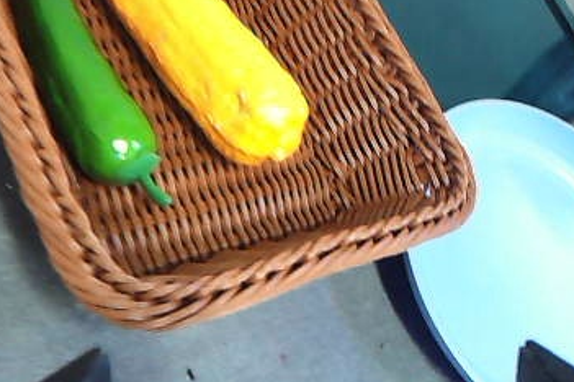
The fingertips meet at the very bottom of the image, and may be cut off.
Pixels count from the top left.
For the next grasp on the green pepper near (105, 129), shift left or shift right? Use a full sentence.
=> From the hand's current position, the green pepper near (105, 129) is to the left.
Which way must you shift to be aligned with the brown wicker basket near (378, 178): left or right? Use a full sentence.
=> The side of the gripper that the brown wicker basket near (378, 178) is on is the right.
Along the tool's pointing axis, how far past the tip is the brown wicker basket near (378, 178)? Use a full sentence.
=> The remaining forward travel before the fingers are even with the brown wicker basket near (378, 178) is 9.3 in.
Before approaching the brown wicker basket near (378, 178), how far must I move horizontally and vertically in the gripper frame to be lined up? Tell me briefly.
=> Move 1.2 in to the right and 2.1 in down.
